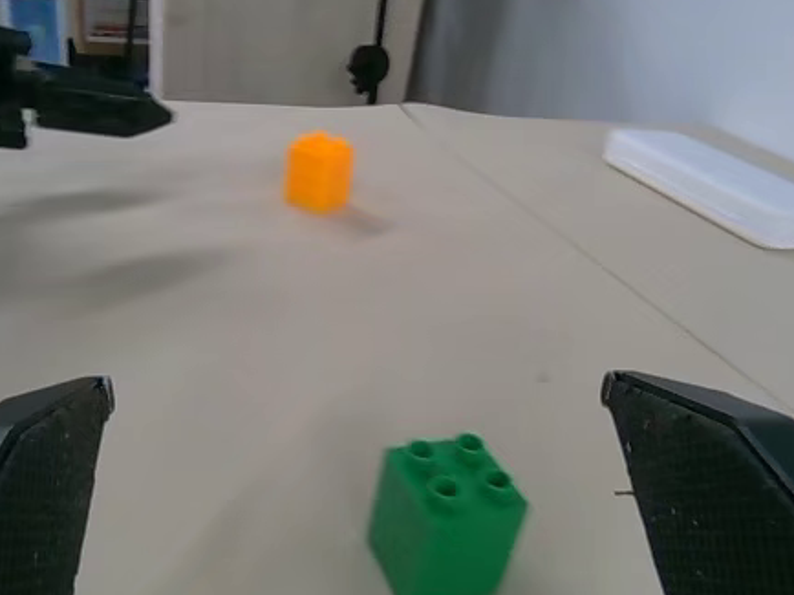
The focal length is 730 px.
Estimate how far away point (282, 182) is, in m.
0.490
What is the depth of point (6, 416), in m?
0.077
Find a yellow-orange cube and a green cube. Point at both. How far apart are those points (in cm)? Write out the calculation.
Yellow-orange cube: at (321, 171), depth ≈ 43.9 cm
Green cube: at (450, 509), depth ≈ 18.8 cm
Difference in the image plane ≈ 15.4 cm
Depth difference = 43.9 - 18.8 = 25.1 cm
Straight-line distance = √(difference in the image plane² + depth difference²) = √(15.4² + 25.1²) = 29.4 cm
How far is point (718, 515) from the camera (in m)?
0.076
